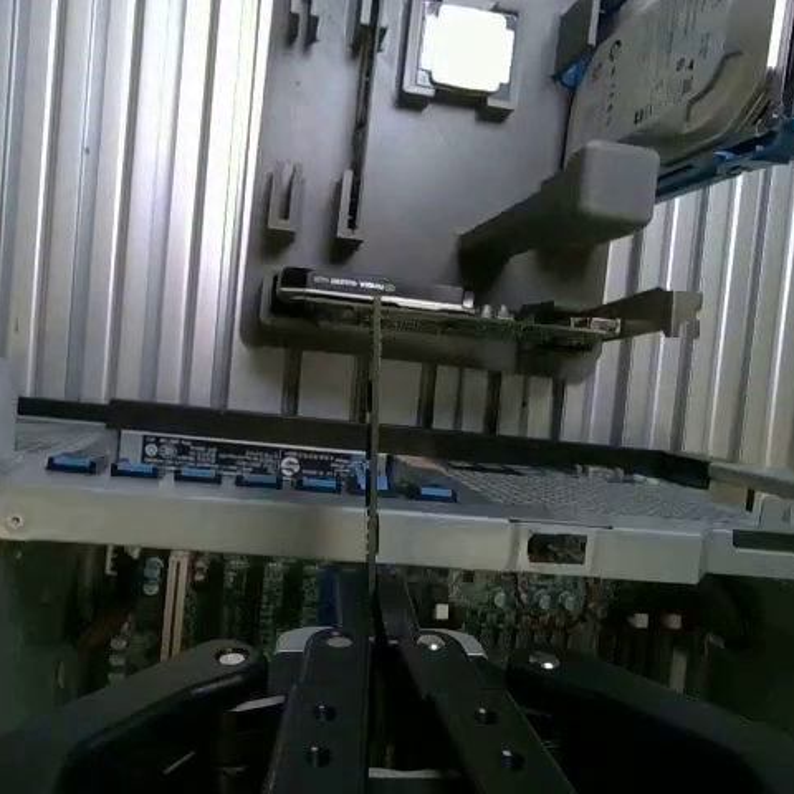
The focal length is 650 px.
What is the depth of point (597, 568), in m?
0.211
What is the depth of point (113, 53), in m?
0.346
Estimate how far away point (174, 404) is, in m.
0.345
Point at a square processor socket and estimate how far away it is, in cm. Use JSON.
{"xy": [460, 48], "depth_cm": 34.7}
